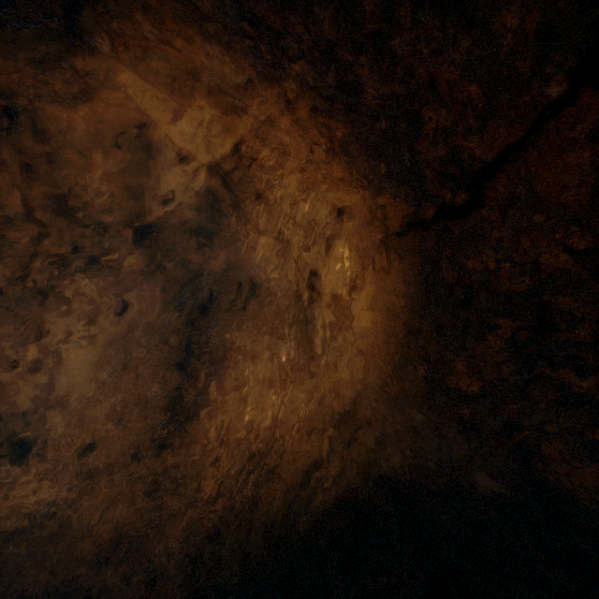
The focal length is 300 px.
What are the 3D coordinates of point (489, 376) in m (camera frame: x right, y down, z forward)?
(1.30, 0.53, 2.06)

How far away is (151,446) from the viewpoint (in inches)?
134

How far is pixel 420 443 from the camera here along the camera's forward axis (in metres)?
2.35

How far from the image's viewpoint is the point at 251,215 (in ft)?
14.3

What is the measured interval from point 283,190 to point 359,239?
126 cm

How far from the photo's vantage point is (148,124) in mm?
4430

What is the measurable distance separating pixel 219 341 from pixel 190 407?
1.07 metres

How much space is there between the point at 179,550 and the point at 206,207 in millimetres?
5000

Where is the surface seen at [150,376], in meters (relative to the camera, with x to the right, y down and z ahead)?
(-2.18, 1.13, 4.37)

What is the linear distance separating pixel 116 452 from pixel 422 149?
431 cm

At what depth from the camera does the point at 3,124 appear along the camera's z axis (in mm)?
3361

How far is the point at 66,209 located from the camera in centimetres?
453

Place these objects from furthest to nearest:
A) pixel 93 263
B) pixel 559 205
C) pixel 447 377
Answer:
pixel 93 263
pixel 447 377
pixel 559 205

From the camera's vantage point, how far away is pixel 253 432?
3.25 m

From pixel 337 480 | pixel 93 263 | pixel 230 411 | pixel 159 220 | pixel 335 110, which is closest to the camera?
pixel 335 110

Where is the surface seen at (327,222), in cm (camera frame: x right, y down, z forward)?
(31, -88, 340)

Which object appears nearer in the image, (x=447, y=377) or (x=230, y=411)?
(x=447, y=377)

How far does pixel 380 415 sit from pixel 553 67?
246 cm

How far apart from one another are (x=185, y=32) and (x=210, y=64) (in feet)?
0.88

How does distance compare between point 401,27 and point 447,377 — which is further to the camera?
point 447,377

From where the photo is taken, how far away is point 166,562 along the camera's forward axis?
8.32ft

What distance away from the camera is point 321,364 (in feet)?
12.0

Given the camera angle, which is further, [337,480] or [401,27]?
[337,480]
